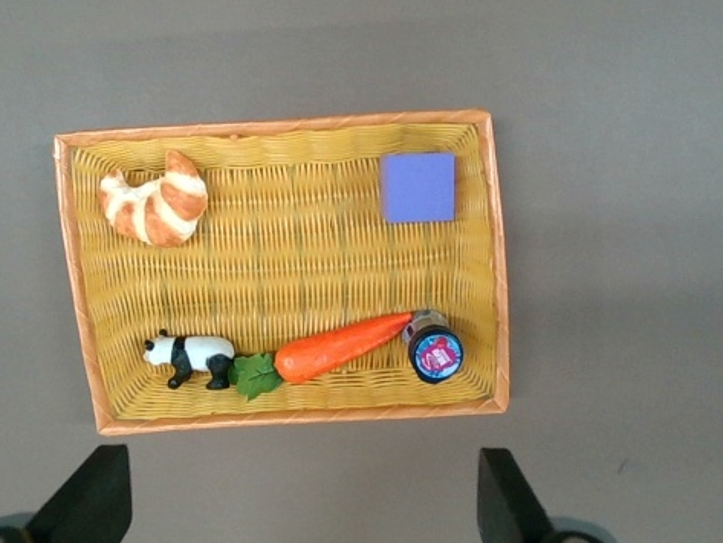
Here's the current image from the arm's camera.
the tray at <277, 127> camera distance	528 mm
the surface at <9, 28> depth estimate	558 mm
the surface at <696, 467> distance to camera	658 mm
the surface at <61, 8> observed depth	558 mm
3D distance between the surface at <696, 467> and the tray at <277, 127>	573 mm
the surface at <243, 458> observed depth	633 mm
lens-to-surface at <278, 344> distance	611 mm
depth reading for the surface at <381, 430>	635 mm
